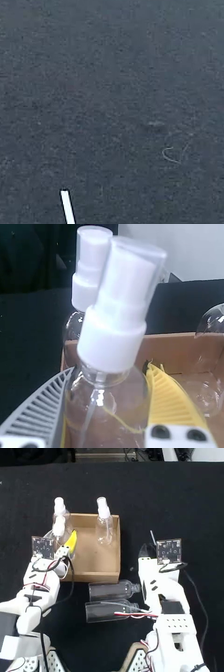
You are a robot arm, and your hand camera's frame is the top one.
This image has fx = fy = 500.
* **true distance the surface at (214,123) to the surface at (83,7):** 15 cm.
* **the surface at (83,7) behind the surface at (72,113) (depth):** 9 cm.
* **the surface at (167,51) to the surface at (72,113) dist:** 10 cm.
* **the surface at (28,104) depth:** 32 cm.
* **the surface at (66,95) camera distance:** 33 cm.
